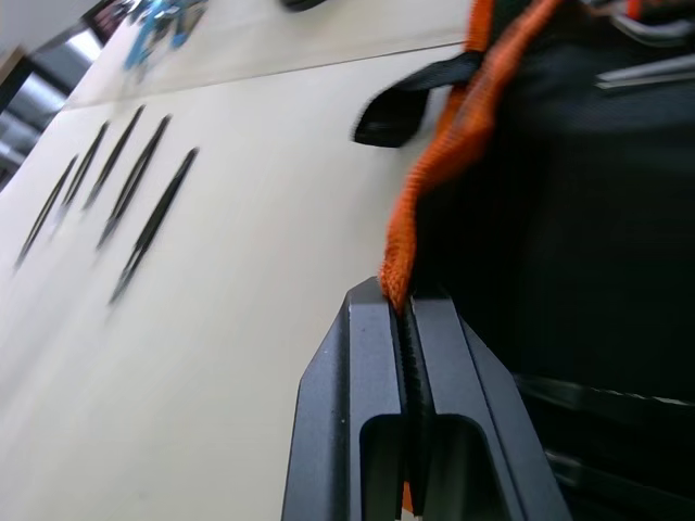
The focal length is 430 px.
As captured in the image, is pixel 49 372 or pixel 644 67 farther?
pixel 49 372

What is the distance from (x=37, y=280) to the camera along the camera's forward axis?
0.344m

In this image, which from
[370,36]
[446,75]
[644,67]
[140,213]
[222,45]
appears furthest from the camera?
[222,45]

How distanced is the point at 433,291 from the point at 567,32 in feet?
0.397

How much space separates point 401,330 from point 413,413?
16 millimetres

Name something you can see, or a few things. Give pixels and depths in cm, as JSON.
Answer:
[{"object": "orange edging", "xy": [417, 183], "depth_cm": 9.5}]

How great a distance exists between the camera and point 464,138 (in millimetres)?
110

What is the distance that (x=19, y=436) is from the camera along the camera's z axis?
238mm

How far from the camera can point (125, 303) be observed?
24.8 cm

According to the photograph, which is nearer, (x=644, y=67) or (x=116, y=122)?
(x=644, y=67)

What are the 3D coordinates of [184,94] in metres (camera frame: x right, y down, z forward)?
(-0.140, -0.141, 0.369)

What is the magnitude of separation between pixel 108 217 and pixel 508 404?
1.116ft

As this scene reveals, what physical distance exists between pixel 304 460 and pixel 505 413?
0.095ft

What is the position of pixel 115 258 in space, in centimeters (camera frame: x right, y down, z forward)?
(-15.4, 0.1, 28.5)

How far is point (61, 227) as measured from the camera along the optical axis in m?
0.375

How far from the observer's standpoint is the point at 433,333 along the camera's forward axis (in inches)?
2.77

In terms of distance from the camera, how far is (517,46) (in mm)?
142

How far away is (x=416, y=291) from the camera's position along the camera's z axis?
80 mm
